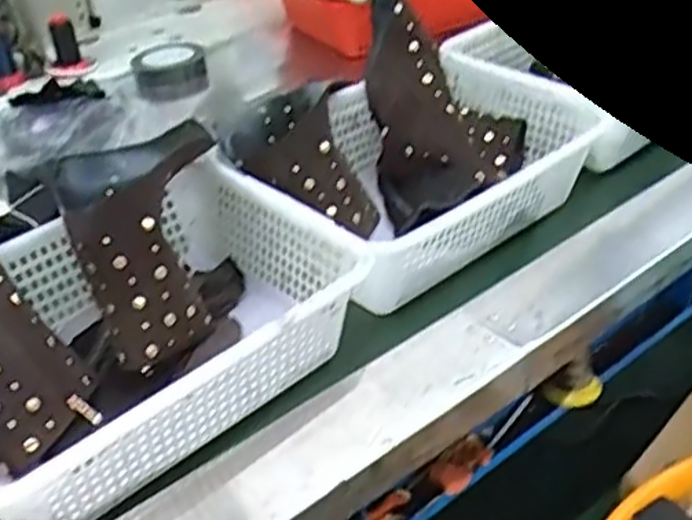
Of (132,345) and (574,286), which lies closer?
(132,345)

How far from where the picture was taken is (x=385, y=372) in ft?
2.303

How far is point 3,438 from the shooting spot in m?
0.648

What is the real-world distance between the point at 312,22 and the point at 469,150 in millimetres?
581

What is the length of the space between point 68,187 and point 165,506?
1.129ft

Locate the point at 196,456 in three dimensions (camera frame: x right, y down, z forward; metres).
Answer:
(-0.126, 0.164, 0.656)

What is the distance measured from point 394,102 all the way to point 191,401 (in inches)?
20.38

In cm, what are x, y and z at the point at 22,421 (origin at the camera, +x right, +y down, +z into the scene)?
(-27.1, 13.5, 65.4)

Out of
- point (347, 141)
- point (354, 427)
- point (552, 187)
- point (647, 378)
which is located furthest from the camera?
point (647, 378)

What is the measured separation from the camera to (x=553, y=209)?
941 mm

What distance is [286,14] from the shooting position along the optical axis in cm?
143.4

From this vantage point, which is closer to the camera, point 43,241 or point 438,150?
point 43,241

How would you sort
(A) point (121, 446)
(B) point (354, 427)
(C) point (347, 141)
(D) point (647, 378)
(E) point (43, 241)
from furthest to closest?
(D) point (647, 378), (C) point (347, 141), (E) point (43, 241), (B) point (354, 427), (A) point (121, 446)

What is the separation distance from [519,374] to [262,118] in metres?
0.421

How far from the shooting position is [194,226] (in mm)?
863

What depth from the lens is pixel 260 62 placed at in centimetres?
143.4

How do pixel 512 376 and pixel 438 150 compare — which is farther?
pixel 438 150

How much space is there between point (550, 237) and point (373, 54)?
1.078 ft

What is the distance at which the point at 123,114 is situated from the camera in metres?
1.101

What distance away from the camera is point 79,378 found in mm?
698

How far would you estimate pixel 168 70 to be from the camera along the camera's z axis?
1.307 m

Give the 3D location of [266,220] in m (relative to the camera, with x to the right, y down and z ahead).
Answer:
(-0.081, -0.040, 0.804)

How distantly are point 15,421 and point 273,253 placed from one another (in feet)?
0.953
